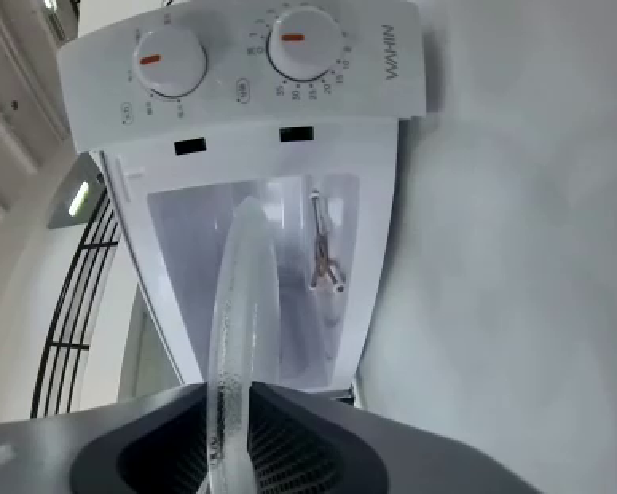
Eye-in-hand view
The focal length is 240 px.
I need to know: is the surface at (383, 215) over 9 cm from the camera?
Yep
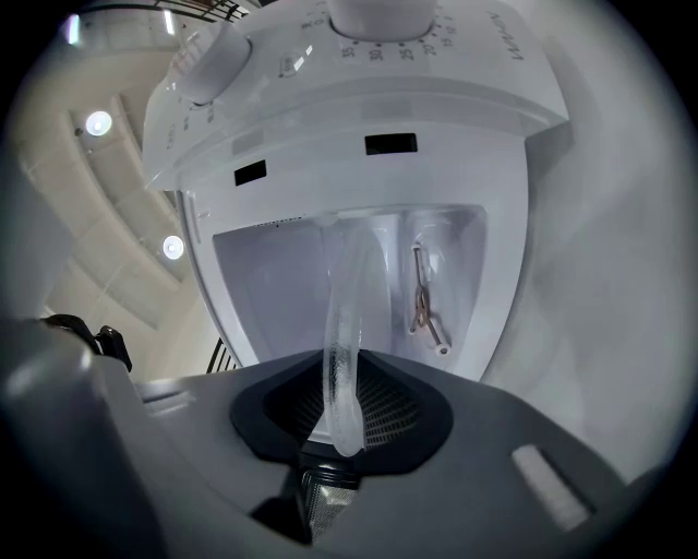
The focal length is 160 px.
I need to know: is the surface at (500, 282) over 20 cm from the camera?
Nope
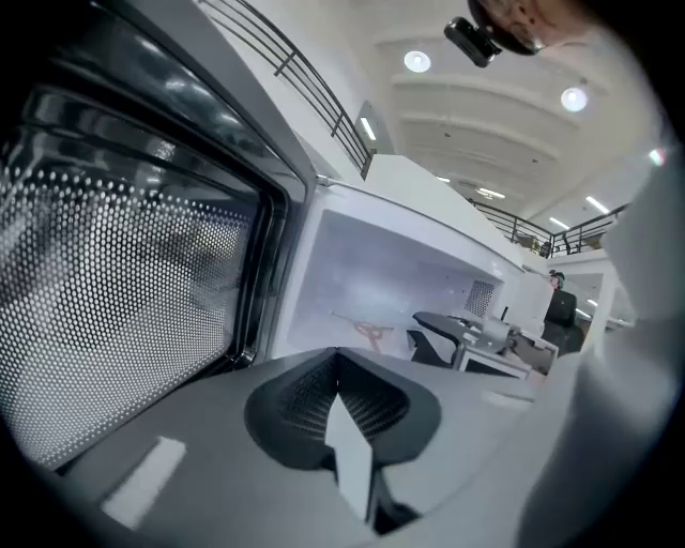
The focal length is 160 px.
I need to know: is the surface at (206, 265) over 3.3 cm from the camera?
Yep
